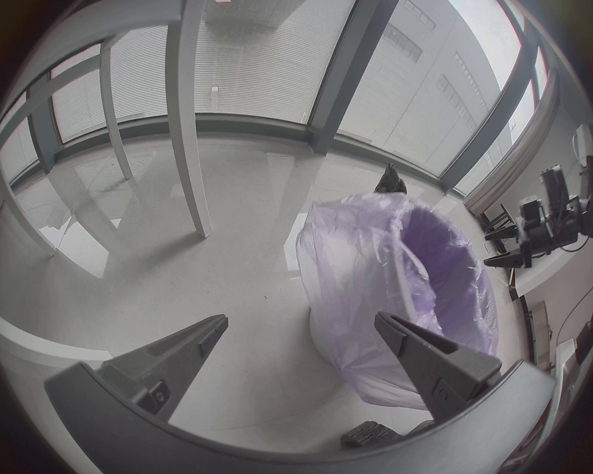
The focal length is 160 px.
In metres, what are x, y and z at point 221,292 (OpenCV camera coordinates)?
(-0.141, 0.103, 0.273)

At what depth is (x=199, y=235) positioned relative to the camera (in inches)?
12.59

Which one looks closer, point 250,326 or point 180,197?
point 250,326

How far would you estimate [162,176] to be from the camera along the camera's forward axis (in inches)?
14.71

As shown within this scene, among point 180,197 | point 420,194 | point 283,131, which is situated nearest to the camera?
point 180,197

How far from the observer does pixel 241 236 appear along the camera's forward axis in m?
0.350

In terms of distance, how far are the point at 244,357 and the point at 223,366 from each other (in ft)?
0.127

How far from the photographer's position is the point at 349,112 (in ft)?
2.135

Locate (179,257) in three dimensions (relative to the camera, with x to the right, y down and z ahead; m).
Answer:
(-0.241, 0.041, 0.280)

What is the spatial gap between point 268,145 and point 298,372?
730 mm

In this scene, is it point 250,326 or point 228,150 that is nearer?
point 250,326

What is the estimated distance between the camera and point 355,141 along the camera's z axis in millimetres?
769

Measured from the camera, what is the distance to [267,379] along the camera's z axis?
206 mm

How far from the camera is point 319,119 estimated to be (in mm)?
589

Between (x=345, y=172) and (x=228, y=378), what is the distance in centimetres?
76.7

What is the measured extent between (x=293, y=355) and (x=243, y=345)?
90 millimetres

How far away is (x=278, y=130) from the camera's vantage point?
24.51 inches

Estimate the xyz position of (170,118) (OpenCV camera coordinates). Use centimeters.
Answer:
(-14.7, -13.9, 12.7)

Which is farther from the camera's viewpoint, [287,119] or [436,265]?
[287,119]

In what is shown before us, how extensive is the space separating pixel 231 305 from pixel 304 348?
0.509ft

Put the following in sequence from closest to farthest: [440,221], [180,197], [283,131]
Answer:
1. [440,221]
2. [180,197]
3. [283,131]

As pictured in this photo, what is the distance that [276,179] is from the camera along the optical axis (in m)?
0.495

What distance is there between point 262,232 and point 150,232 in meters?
0.265
